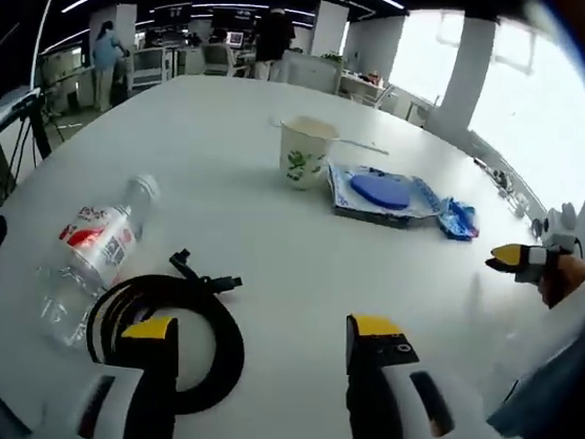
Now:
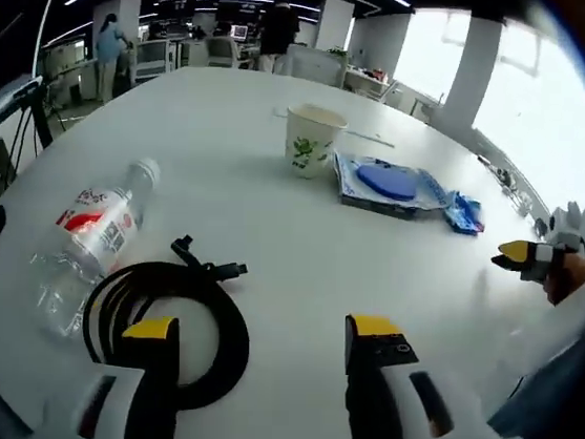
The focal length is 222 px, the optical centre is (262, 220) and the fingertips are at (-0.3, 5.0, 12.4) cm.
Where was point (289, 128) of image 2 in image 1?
[283, 141]
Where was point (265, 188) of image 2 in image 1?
[260, 200]
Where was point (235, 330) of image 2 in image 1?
[231, 339]
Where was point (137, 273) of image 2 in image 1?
[136, 286]
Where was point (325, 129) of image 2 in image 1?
[318, 142]
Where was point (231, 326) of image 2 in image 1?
[228, 336]
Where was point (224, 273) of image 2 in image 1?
[220, 286]
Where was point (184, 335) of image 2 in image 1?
[183, 344]
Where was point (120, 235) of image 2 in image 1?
[120, 250]
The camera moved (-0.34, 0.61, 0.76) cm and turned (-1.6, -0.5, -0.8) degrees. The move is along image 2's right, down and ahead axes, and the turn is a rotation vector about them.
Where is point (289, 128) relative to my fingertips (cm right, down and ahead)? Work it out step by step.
In image 1: (283, 141)
Lens distortion: small
Without the rotation = (283, 141) rotated by (1.6, 0.5, 0.8) degrees = (286, 134)
Parallax in y = 134 − 128 = 6 px, too small to triangulate
Depth ≈ 24.5 cm
Right of the camera ≈ 3.1 cm
Down from the camera ≈ -10.9 cm
From the fingertips = (right, down, depth) − fingertips = (3.1, -10.9, 24.5) − (-0.3, 5.0, 12.4) = (3.4, -15.9, 12.1) cm
Is that point where the fingertips would close? no
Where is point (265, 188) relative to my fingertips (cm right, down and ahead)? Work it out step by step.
In image 1: (260, 200)
Lens distortion: small
Without the rotation = (260, 200) rotated by (1.6, 0.5, 0.8) degrees = (262, 194)
Parallax in y = 194 − 188 = 6 px, too small to triangulate
Depth ≈ 25.0 cm
Right of the camera = (x − centre x) × depth ÷ focal length = (265 − 262) × 25.0 ÷ 222 = 0.3 cm
Down from the camera = (y − centre y) × depth ÷ focal length = (188 − 220) × 25.0 ÷ 222 = -3.6 cm
From the fingertips = (right, down, depth) − fingertips = (0.3, -3.6, 25.0) − (-0.3, 5.0, 12.4) = (0.6, -8.6, 12.6) cm
Is that point where the fingertips would close? no
